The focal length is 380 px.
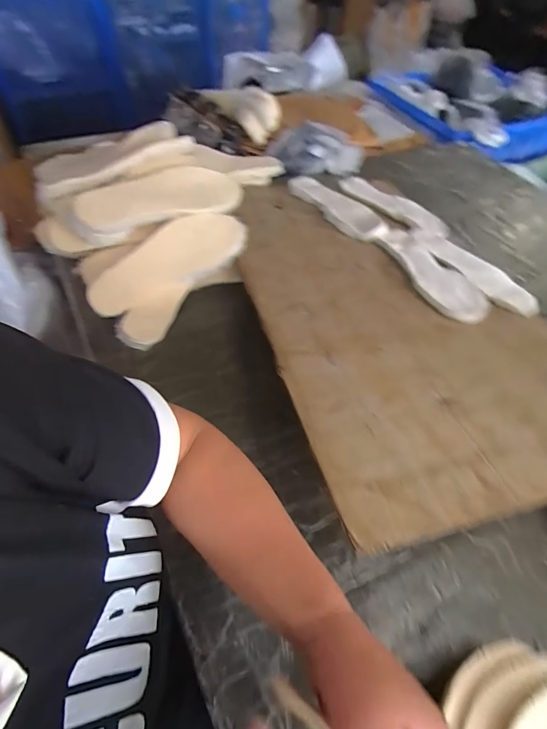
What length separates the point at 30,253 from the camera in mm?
785

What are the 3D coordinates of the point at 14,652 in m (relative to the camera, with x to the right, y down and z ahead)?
(-0.142, 0.157, 0.205)

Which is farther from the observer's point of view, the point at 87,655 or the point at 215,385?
the point at 215,385

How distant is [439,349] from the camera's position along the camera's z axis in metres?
0.56

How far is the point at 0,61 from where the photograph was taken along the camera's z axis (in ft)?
5.59

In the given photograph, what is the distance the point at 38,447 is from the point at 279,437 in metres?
0.34

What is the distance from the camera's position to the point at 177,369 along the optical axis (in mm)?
596

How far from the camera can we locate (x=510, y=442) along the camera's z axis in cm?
45.1

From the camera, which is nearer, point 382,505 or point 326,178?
point 382,505

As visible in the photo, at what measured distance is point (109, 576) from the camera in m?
0.26

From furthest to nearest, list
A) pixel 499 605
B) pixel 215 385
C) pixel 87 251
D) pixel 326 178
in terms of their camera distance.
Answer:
pixel 326 178
pixel 87 251
pixel 215 385
pixel 499 605

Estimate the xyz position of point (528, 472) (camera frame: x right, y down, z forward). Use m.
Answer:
(0.288, 0.122, 0.424)

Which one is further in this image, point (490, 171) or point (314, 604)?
point (490, 171)

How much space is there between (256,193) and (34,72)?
1700 millimetres

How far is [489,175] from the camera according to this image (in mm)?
1090

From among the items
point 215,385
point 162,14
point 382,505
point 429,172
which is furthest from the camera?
point 162,14

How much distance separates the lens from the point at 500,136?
1175 millimetres

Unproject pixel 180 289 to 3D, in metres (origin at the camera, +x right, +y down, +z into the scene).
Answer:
(-0.159, -0.129, 0.646)

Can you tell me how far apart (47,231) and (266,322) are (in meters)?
0.41

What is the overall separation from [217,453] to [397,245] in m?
0.57

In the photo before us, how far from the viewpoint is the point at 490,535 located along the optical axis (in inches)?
19.02

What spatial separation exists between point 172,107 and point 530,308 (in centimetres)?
93.6

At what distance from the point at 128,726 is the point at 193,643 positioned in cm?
13.1
